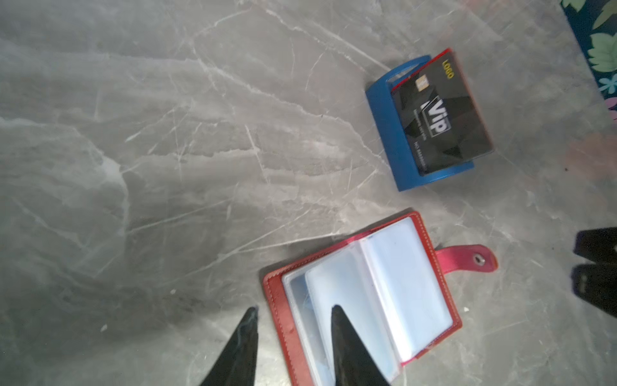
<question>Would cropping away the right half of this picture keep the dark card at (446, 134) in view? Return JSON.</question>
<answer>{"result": "no"}</answer>
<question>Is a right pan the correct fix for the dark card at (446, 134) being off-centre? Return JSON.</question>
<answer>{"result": "yes"}</answer>
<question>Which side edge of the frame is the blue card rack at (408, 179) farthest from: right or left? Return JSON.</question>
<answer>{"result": "left"}</answer>
